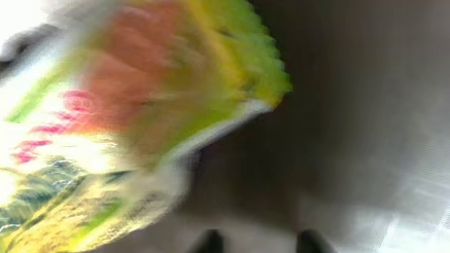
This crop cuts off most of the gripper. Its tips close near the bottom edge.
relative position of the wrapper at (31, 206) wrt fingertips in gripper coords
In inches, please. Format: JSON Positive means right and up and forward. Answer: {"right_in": -2.4, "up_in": 0.5, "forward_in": 0.1}
